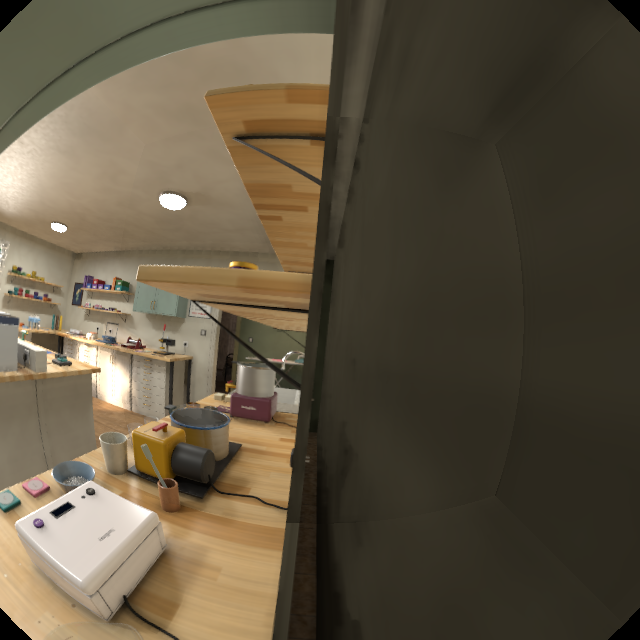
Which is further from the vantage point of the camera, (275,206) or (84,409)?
(84,409)

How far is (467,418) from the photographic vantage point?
0.165 m

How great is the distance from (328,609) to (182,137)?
2.400 meters

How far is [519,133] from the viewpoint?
0.103 m

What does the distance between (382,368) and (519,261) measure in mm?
345

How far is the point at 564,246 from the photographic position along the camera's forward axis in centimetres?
8.6

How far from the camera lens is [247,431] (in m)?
1.030

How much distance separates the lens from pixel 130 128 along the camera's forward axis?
3.310 ft

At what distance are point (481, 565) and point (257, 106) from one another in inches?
24.62

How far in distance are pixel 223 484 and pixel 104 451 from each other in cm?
34.3

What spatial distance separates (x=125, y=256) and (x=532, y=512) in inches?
201.44

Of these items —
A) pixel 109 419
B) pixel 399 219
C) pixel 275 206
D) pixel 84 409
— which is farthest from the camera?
pixel 109 419

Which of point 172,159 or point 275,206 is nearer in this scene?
point 275,206

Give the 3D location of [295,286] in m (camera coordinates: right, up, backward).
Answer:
(-0.026, 0.035, -0.271)

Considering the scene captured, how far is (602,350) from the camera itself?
0.201ft

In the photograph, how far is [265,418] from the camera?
3.841ft

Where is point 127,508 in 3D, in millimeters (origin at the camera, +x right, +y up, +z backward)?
(-329, -322, -271)

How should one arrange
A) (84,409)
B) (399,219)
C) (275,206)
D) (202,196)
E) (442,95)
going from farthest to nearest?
(202,196)
(84,409)
(275,206)
(399,219)
(442,95)

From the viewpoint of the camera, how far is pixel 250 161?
0.507 m

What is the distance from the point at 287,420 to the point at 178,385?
2709 millimetres

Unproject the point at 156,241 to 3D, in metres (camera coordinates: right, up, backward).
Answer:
(-2.420, 1.162, -3.191)

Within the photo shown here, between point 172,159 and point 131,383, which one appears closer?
point 172,159

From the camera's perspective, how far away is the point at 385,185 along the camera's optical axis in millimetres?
530
